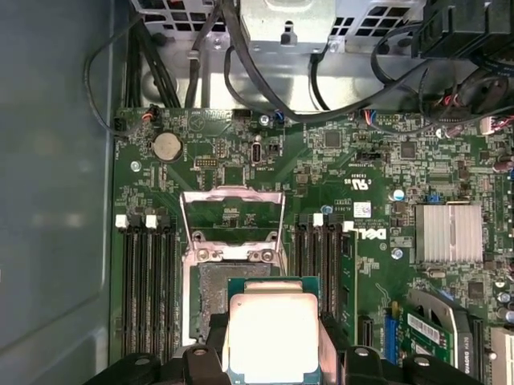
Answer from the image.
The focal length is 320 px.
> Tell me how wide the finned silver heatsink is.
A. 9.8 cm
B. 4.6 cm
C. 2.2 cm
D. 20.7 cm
B
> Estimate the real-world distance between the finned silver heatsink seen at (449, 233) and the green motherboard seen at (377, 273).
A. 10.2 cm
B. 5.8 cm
B
